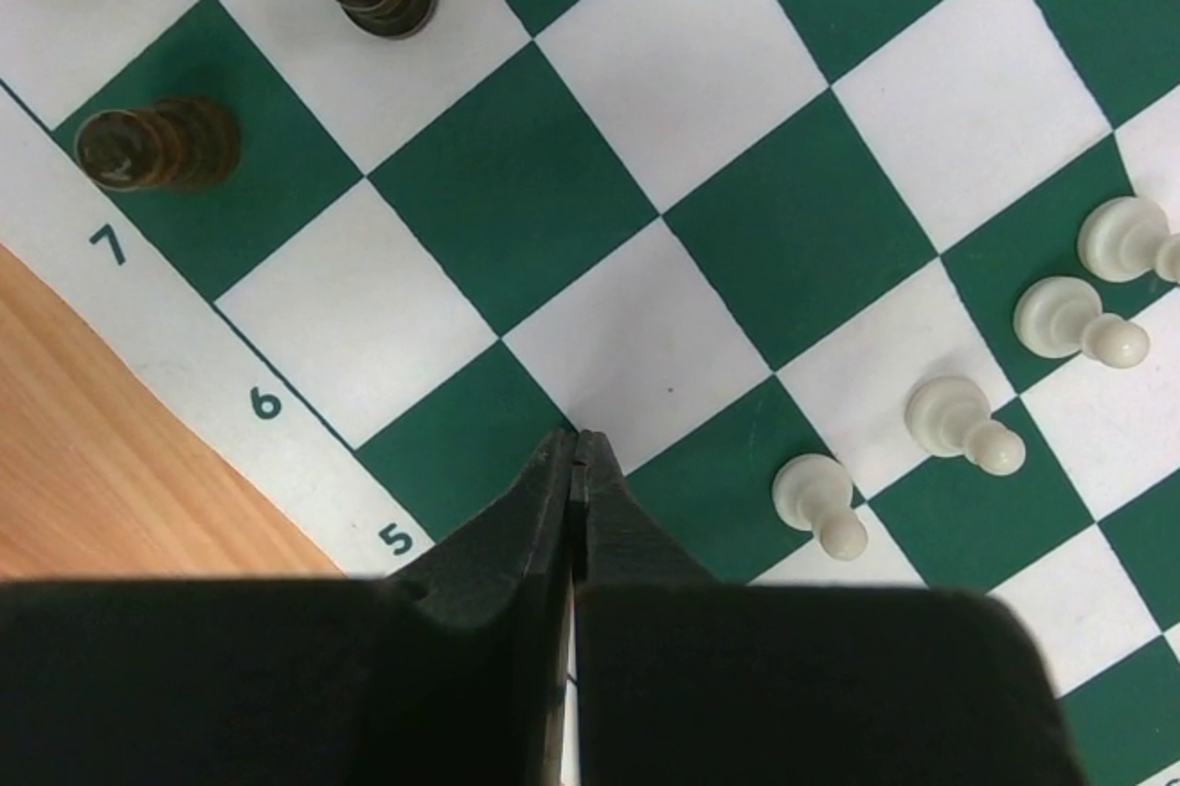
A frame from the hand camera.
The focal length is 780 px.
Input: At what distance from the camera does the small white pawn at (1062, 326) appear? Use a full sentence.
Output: The small white pawn at (1062, 326) is at a depth of 14.4 centimetres.
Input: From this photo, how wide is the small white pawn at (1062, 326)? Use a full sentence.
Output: The breadth of the small white pawn at (1062, 326) is about 1.2 centimetres.
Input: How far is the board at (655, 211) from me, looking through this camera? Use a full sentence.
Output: The board at (655, 211) has a depth from the camera of 13.8 centimetres.
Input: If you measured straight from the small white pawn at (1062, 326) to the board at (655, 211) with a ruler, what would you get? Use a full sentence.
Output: A straight line from the small white pawn at (1062, 326) to the board at (655, 211) would be 8.0 centimetres long.
